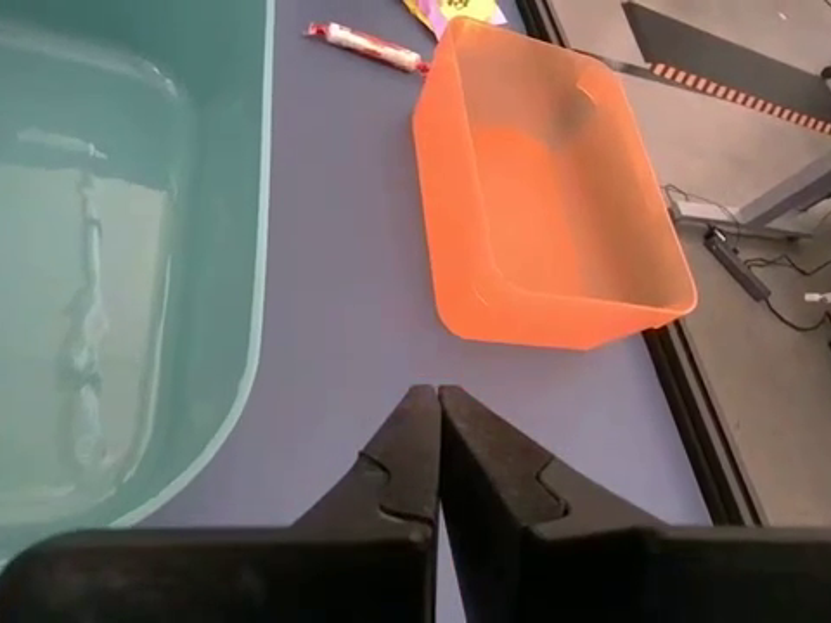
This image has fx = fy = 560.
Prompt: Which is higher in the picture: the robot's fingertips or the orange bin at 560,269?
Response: the orange bin at 560,269

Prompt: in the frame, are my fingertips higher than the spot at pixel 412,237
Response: no

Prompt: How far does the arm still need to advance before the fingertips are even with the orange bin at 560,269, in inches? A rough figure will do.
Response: 10

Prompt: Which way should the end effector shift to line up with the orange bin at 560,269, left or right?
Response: right

